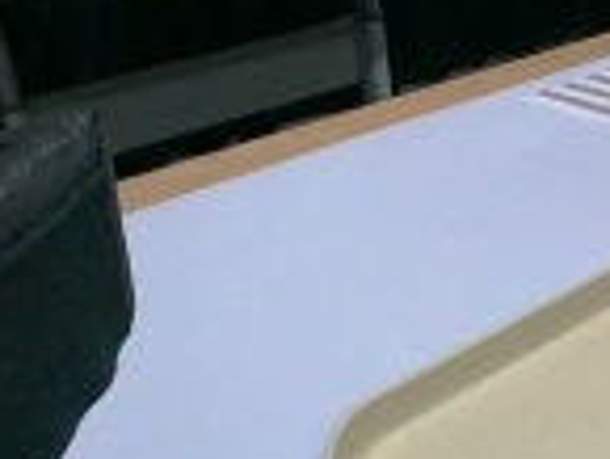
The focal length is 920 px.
**Question:** Depth check: which is nearer the camera, the spot at (132, 246) or the spot at (490, 44)? Use a full sentence.
**Answer:** Weighing the spot at (132, 246) against the spot at (490, 44) for camera distance, the nearer is the spot at (132, 246).

**Question:** Check the photo: how much farther is the spot at (237, 35) than the spot at (61, 381)? Use a full sentence.
**Answer:** The depth of the spot at (237, 35) exceeds that of the spot at (61, 381) by 2.00 metres.

**Question:** Need to know the nearer one: the spot at (469, 212) or the spot at (422, 35). Use a full sentence.
**Answer:** Of the spot at (469, 212) and the spot at (422, 35), the camera is closer to the spot at (469, 212).

